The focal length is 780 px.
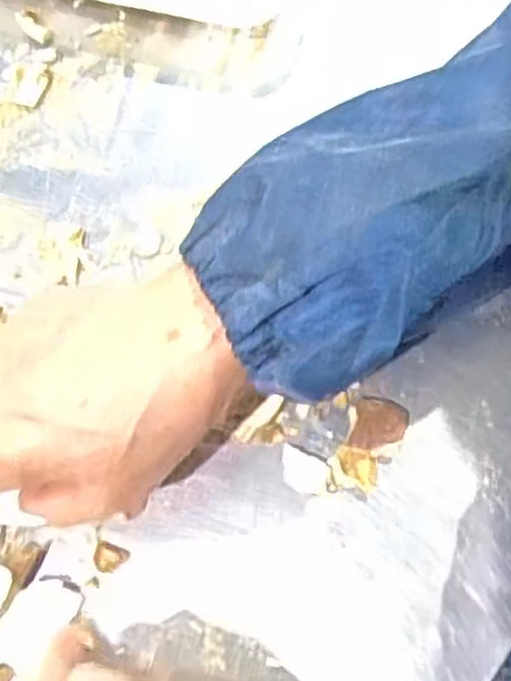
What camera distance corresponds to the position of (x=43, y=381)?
0.288 meters

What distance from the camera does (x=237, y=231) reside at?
0.897ft

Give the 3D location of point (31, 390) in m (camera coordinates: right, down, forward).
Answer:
(-0.078, 0.016, 0.288)

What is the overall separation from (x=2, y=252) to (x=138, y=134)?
0.296 ft

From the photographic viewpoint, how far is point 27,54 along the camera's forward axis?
422 mm

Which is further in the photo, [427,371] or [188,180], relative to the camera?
[188,180]

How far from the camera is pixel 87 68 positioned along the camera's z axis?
41.9 centimetres

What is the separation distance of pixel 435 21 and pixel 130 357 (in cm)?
27.2

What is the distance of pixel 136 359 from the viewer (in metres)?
0.282

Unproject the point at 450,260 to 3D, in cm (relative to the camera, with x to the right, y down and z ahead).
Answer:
(6.7, -2.8, 26.4)

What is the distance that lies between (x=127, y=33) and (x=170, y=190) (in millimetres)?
103

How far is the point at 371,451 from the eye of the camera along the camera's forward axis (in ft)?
1.111

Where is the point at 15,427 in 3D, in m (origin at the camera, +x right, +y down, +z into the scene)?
(-0.082, 0.029, 0.285)

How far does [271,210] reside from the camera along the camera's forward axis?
267 mm

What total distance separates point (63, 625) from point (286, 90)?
0.265 metres

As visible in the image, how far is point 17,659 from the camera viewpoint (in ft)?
1.098

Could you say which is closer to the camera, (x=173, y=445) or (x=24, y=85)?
(x=173, y=445)

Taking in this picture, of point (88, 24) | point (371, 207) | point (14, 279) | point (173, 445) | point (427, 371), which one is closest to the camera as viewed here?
point (371, 207)

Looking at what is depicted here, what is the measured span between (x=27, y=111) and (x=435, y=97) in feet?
0.775

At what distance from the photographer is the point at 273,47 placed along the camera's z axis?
1.303 feet

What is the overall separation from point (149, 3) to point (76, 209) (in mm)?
115

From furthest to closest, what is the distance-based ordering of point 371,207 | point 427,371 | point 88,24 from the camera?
point 88,24 → point 427,371 → point 371,207

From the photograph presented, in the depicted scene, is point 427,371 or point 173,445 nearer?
point 173,445
